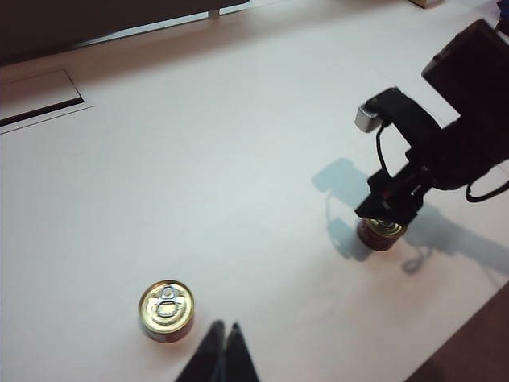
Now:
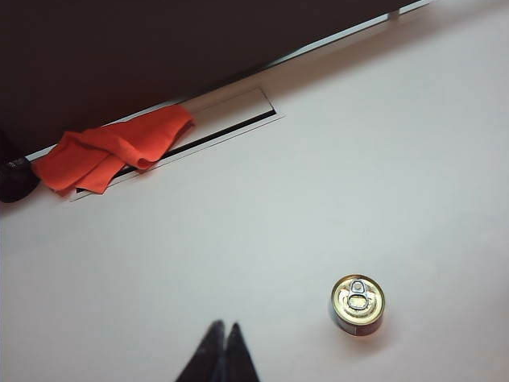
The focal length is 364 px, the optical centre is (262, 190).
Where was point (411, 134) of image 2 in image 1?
[226, 135]
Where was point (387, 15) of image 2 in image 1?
[207, 14]
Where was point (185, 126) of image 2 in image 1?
out of view
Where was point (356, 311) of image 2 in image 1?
[165, 319]
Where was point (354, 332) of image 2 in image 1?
[164, 340]
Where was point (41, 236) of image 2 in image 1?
out of view
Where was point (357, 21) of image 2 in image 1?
[176, 14]
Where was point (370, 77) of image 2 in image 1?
[189, 74]
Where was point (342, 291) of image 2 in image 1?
[151, 300]
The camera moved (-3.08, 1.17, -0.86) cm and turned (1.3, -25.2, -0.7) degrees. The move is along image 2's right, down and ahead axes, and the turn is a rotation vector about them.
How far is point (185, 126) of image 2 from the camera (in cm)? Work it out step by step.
Match in image 1: out of view, so can't triangulate
Depth ≈ 68.6 cm
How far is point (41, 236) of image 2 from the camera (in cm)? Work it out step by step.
Match in image 1: out of view, so can't triangulate
Depth ≈ 58.9 cm
